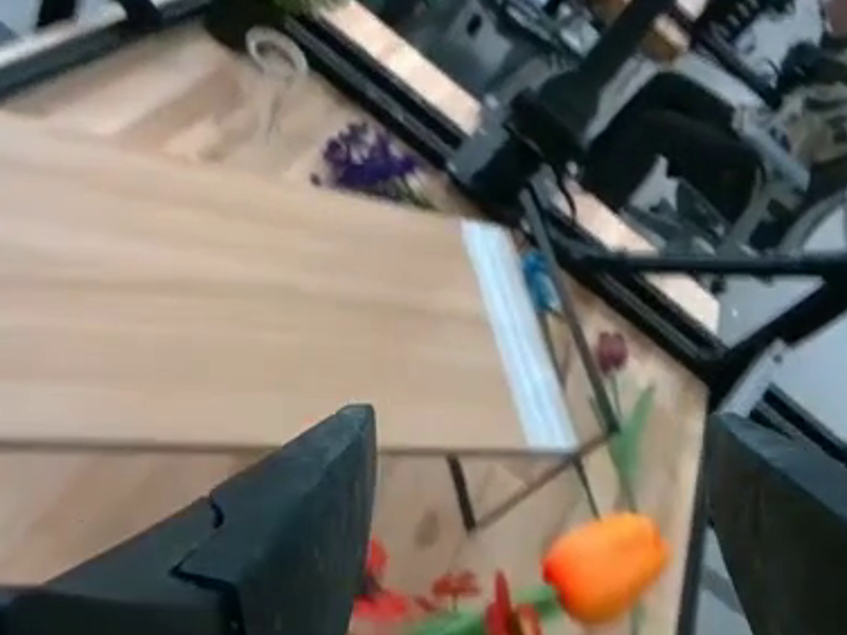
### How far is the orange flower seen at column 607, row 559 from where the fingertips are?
Approx. 15.7cm

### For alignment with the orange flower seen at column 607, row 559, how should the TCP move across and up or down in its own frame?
3.2cm right; 10.7cm down

